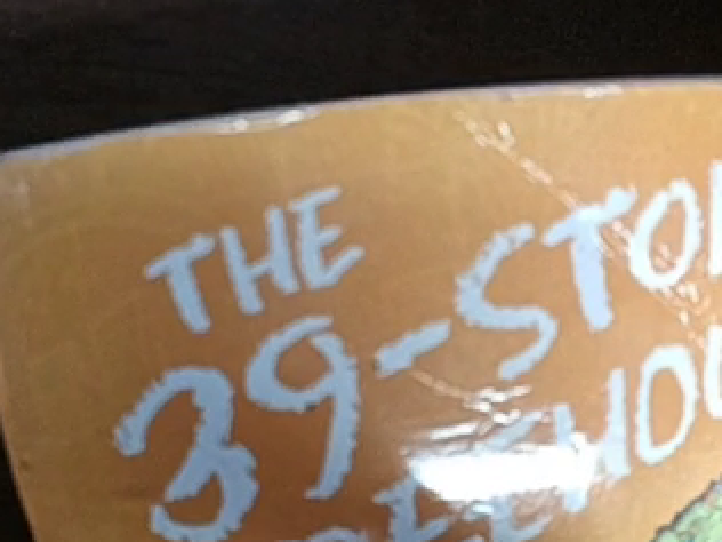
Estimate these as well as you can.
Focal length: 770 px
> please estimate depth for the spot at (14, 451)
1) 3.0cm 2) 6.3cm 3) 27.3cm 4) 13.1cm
2
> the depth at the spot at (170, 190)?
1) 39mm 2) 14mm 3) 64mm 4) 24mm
3
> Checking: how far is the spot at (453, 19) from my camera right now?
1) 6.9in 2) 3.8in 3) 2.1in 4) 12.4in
2
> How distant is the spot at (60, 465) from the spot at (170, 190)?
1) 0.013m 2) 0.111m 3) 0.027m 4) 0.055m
3
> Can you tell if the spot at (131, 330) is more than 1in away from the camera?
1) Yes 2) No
1
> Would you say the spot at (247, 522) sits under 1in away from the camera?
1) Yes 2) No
2
